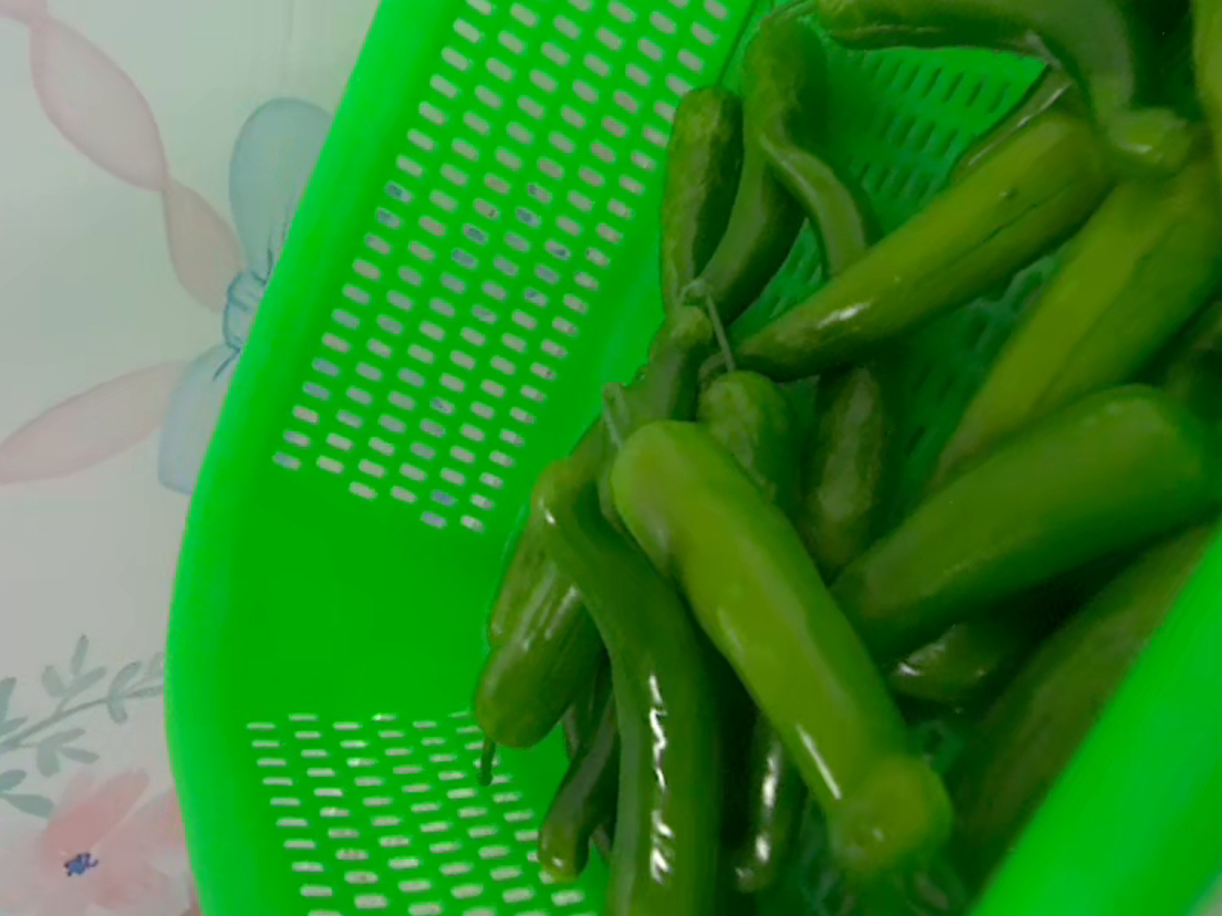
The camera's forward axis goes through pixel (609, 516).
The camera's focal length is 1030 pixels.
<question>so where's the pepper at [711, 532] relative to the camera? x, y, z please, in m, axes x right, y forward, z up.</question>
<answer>[0.024, 0.169, -0.002]</answer>
